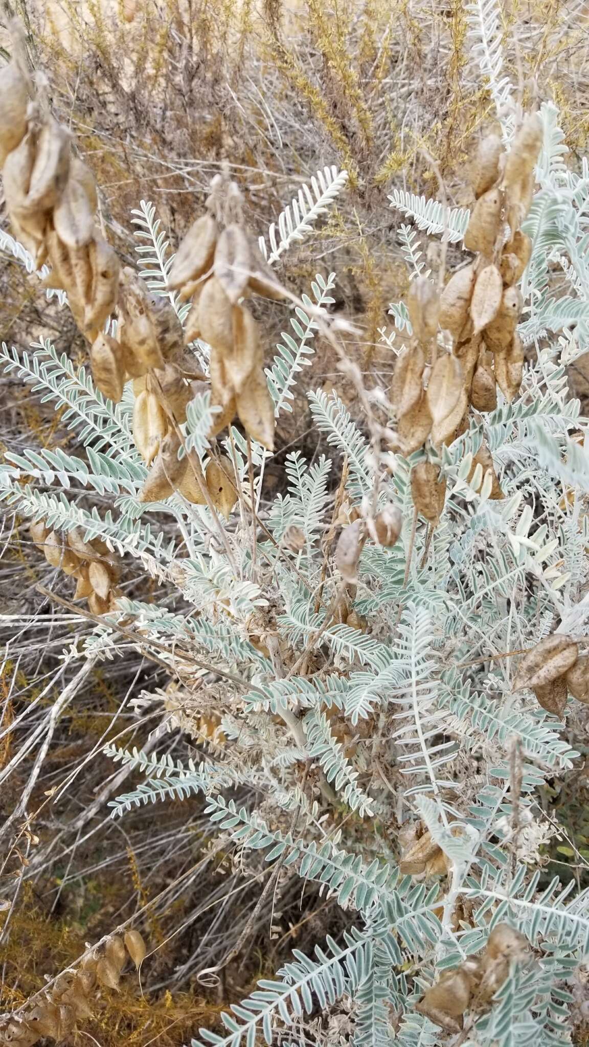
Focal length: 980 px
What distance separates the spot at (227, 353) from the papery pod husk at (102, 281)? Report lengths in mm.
50 mm

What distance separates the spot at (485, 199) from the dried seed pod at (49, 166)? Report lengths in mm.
160 mm

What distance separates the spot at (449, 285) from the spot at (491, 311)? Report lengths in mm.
22 mm

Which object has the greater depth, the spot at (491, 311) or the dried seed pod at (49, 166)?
the spot at (491, 311)

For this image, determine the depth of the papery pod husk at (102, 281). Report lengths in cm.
34.2 cm

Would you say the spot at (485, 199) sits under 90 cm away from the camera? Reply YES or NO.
YES

